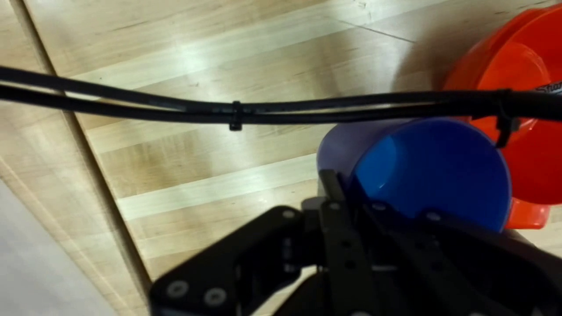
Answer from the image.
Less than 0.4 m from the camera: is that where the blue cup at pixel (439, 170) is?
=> Yes.
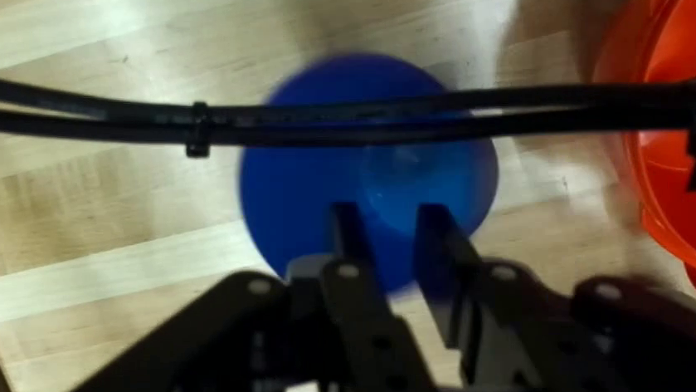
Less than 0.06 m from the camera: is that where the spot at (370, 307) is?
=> No.
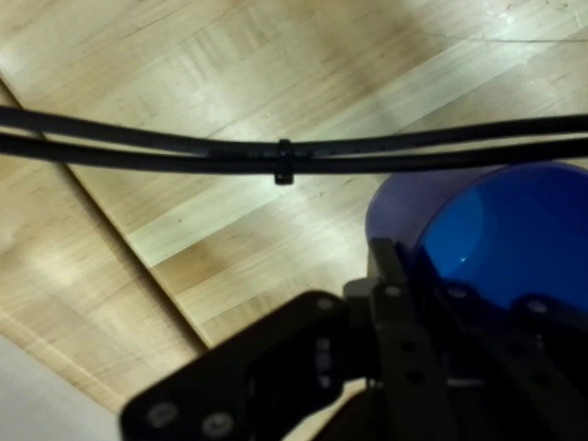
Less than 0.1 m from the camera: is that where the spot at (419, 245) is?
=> No.
